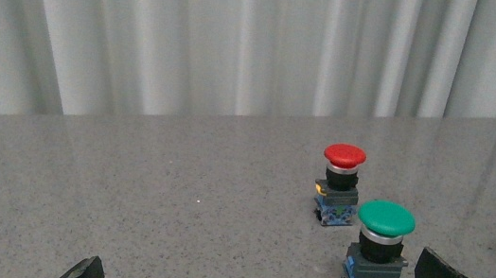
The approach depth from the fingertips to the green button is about 5.1 inches.
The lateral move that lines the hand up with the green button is 4.0 inches right.
